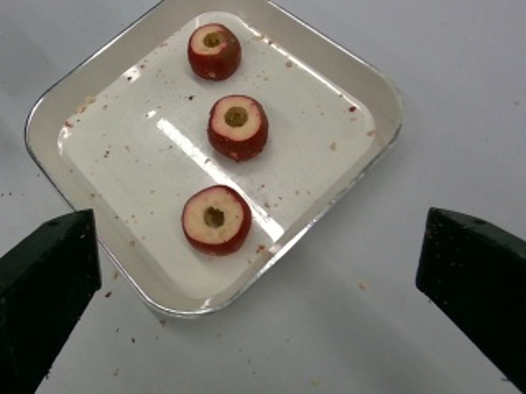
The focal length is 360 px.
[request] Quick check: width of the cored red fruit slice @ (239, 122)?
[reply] That'd be about 2.7 cm.
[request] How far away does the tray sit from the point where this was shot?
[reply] Depth: 19.2 cm.
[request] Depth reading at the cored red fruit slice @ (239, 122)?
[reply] It's about 17.1 cm away.
